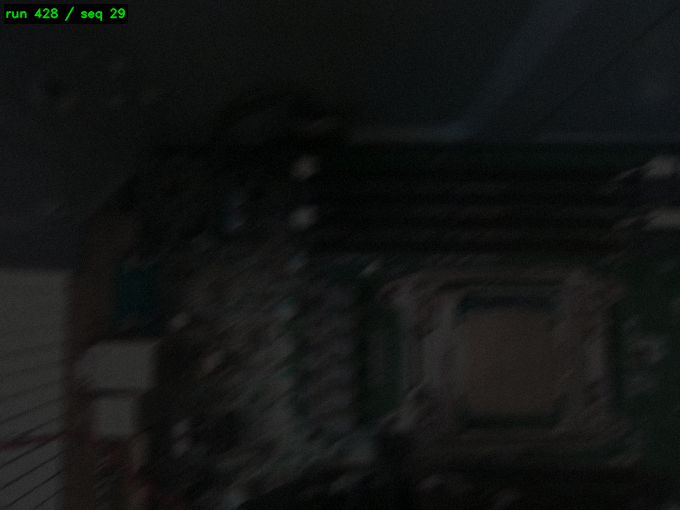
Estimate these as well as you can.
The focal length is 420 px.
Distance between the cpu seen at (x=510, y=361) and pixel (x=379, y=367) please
5.3 centimetres
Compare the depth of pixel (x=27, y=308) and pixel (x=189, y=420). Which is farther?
pixel (x=189, y=420)
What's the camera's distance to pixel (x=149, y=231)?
17.0 centimetres
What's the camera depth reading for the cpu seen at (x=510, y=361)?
16.9 centimetres
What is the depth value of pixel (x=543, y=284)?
17.6 centimetres
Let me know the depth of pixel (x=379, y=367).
17.8 centimetres
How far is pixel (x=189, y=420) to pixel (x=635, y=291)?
19.3 centimetres
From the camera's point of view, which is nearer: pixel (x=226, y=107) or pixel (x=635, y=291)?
pixel (x=226, y=107)
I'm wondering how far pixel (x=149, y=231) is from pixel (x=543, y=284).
16.4 centimetres
